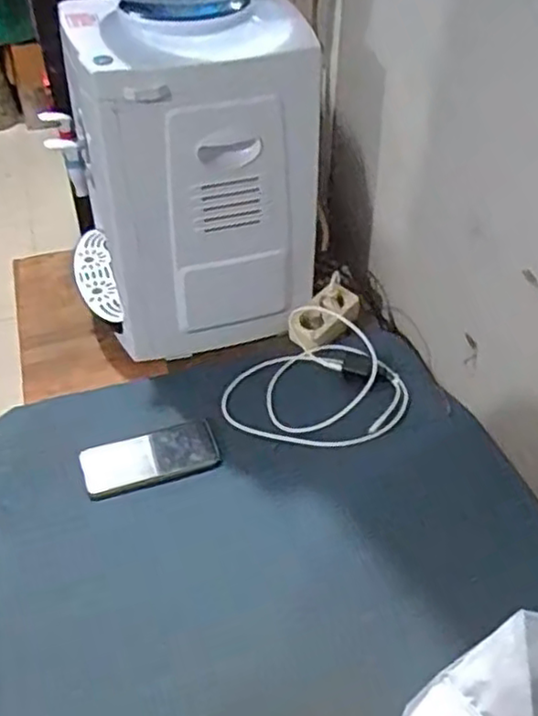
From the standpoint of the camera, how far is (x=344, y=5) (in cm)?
104.2

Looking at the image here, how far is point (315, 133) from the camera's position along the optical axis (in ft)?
2.914

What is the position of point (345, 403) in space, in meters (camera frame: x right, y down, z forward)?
(0.098, 0.059, 0.895)

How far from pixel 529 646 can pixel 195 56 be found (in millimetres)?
709

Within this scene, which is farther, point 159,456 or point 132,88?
point 159,456

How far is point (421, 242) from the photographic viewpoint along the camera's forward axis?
1.017 m

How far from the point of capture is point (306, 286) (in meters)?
1.024

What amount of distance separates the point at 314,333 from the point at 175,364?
0.212m

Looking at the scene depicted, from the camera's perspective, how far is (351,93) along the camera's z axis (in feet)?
3.679

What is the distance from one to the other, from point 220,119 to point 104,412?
1.313ft

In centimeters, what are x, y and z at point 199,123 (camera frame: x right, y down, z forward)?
(-8.1, -27.6, 81.8)

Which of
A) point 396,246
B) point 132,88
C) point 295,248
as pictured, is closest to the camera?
point 132,88

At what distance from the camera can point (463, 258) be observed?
0.947 m

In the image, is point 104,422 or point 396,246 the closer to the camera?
point 104,422

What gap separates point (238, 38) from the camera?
2.814 ft

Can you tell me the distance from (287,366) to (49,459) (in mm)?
349

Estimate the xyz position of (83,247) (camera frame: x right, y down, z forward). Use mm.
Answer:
(-300, -179, 1123)

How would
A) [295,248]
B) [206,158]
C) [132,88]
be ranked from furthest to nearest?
[295,248] > [206,158] > [132,88]

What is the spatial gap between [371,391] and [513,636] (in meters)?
0.622

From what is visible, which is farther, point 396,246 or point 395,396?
point 396,246

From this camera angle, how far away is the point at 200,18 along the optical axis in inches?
33.32

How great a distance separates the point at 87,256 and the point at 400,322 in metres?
0.510

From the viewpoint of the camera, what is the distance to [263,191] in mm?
908
